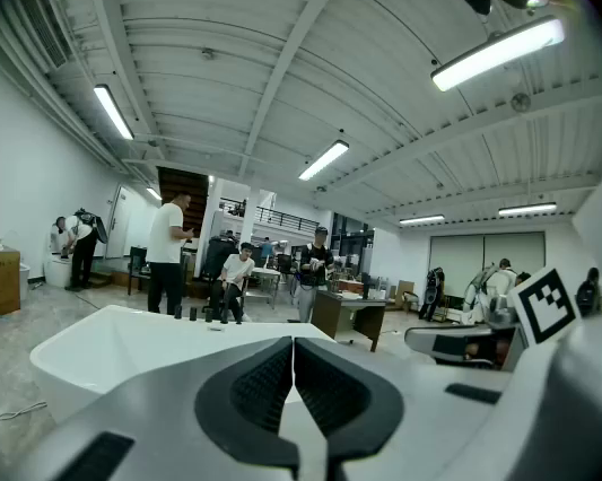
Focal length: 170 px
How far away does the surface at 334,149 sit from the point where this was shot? 215.0 centimeters
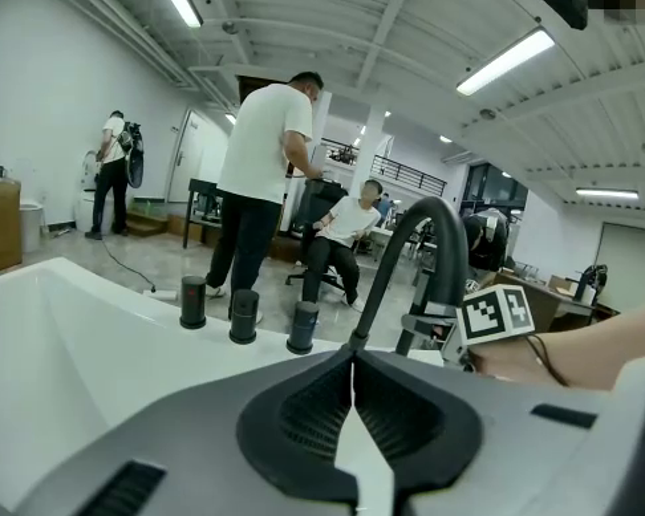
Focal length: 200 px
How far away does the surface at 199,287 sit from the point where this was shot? 32.7 centimeters
